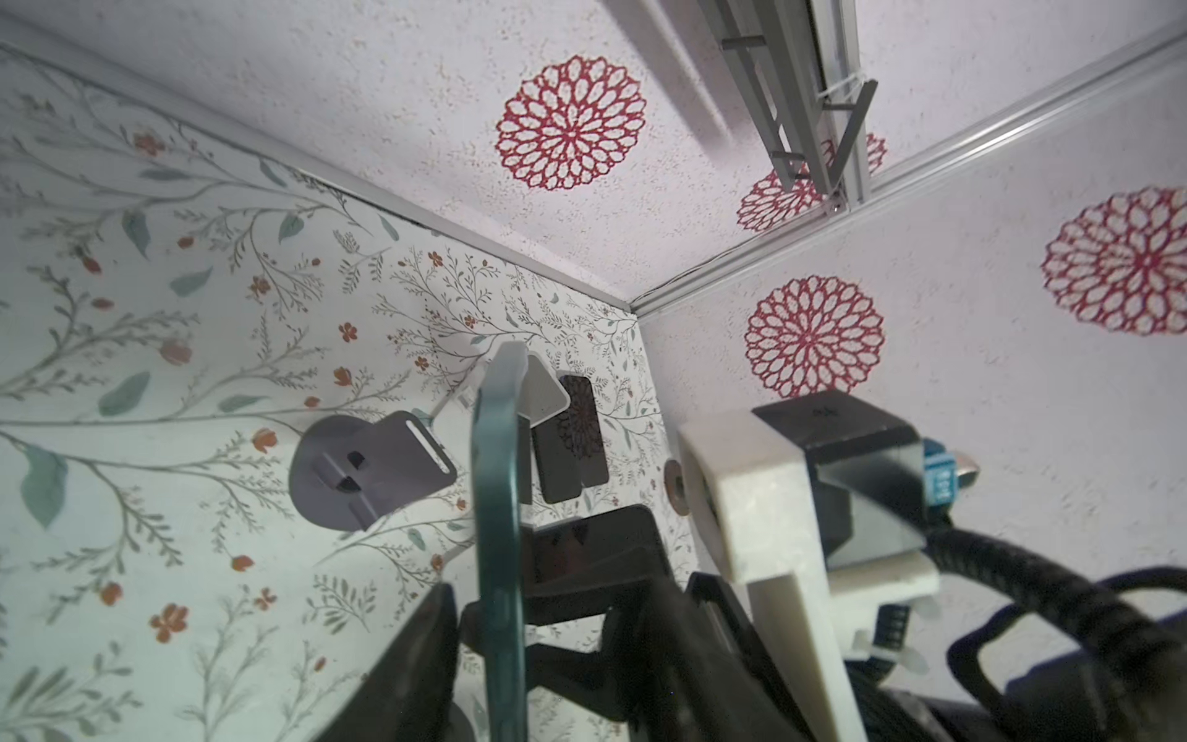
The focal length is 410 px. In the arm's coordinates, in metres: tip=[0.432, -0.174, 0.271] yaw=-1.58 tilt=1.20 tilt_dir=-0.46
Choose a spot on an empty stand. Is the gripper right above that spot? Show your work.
Empty stand: at (366, 472)
Going straight down, the gripper lands at: (217, 623)
Gap right in the image ≈ 0.043 m
Gap up in the image ≈ 0.083 m
Image right, in the arm's axes = (cos(yaw), sin(yaw)) = (cos(-1.58), sin(-1.58)) = (-0.009, -1.000)
Image up, in the arm's axes = (-sin(yaw), cos(yaw)) = (1.000, -0.009)
Move = gap right × image right + gap up × image up = 0.043 × (-0.009, -1.000) + 0.083 × (1.000, -0.009) = (0.083, -0.044) m
Goal = tip + move = (0.432, -0.174) + (0.083, -0.044) = (0.515, -0.218) m
Length of the move = √(0.083² + (-0.044)²) = 0.094 m
Lined up (within 0.02 m)? 0.094 ≥ 0.02, so no
